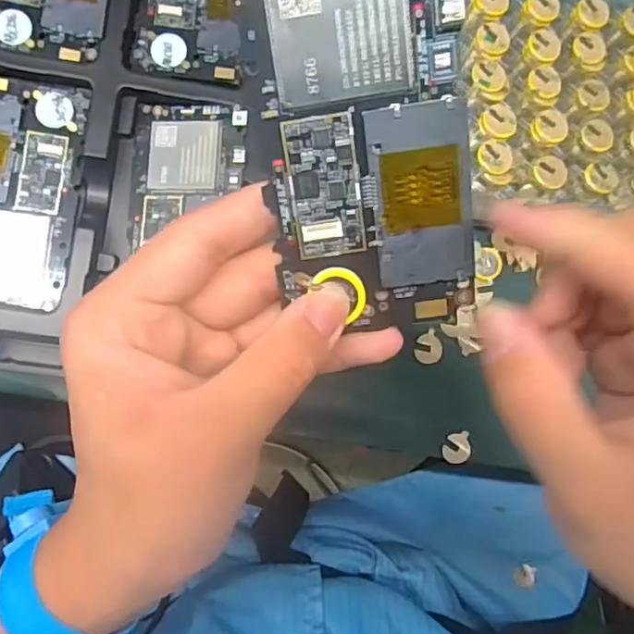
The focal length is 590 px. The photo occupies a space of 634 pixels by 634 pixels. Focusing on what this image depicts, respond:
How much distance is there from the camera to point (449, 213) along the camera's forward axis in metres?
0.198

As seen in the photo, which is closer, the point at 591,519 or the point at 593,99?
the point at 591,519

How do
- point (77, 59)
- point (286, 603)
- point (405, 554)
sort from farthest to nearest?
point (405, 554) → point (77, 59) → point (286, 603)

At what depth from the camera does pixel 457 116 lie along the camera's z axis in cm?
18.8

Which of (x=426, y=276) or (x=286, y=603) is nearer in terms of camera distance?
(x=426, y=276)

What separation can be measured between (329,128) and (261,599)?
241 millimetres

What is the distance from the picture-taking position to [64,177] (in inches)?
13.28

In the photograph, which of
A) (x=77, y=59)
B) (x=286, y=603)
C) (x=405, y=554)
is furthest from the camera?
(x=405, y=554)

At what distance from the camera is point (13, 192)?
0.332m

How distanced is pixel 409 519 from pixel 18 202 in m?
0.386

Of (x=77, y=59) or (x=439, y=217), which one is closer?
(x=439, y=217)

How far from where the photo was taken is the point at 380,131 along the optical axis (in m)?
0.190

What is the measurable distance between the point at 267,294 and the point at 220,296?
16 millimetres

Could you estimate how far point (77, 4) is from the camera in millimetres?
347

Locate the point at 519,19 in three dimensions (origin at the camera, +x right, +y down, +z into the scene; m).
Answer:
(0.120, -0.176, 0.365)

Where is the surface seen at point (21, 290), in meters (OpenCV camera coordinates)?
(-0.163, -0.015, 0.328)

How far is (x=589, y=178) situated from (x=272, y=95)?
0.233m

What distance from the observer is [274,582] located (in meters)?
0.325

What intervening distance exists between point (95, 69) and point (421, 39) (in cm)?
23.1

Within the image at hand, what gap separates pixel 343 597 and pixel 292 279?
0.203m

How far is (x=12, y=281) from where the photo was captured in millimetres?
327

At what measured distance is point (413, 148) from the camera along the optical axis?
0.628ft

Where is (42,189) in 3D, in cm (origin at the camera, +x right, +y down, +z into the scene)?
(-15.4, -7.1, 33.5)
